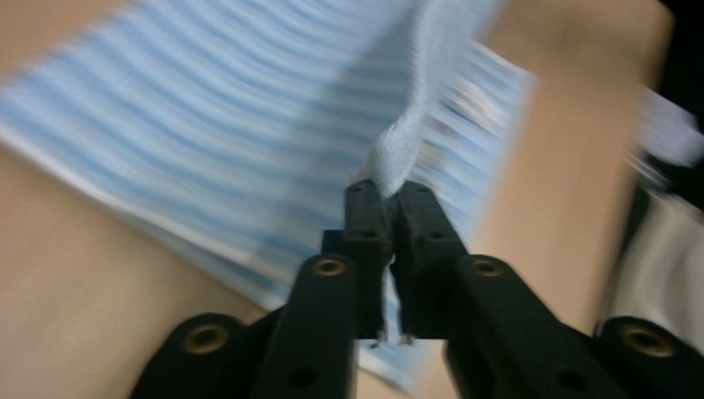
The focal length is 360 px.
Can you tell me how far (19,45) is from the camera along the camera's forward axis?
202 mm

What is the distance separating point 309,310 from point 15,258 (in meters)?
0.176

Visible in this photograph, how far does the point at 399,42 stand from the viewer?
275mm

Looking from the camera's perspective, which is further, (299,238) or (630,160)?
(630,160)

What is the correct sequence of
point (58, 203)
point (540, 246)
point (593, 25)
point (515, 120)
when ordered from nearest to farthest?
point (58, 203)
point (540, 246)
point (515, 120)
point (593, 25)

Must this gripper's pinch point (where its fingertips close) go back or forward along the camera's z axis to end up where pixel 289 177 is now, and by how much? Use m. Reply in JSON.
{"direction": "forward", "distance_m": 0.095}

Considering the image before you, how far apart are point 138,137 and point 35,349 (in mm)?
109

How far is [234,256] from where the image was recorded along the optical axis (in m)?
0.184

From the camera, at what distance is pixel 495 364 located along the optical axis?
0.179 ft

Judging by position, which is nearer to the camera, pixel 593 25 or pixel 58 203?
pixel 58 203

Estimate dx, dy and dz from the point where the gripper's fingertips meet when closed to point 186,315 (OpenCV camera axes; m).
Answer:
(-0.087, 0.047, 0.055)

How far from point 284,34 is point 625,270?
0.946ft

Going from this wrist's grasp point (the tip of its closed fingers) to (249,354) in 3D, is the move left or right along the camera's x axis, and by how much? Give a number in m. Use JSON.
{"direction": "left", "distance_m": 0.026}

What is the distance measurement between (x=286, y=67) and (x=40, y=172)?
14.7cm

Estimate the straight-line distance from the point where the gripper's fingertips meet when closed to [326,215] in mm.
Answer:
94

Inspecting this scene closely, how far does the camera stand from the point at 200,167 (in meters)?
0.198

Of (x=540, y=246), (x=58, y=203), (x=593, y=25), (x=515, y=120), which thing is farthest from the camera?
(x=593, y=25)

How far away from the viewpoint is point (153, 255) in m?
0.175

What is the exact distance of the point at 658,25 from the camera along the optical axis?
1.261ft

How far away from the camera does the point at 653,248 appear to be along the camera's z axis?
0.262m

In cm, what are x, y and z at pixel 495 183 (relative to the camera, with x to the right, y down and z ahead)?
(9.7, -1.1, 24.3)

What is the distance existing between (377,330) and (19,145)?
207 mm

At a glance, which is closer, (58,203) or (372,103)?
(58,203)

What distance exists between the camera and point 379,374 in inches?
6.97

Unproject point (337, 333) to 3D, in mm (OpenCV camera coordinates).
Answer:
(-2, 21, 56)

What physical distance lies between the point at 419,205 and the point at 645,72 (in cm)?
38.0

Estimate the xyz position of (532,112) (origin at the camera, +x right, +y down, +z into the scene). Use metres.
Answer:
(0.141, -0.069, 0.281)
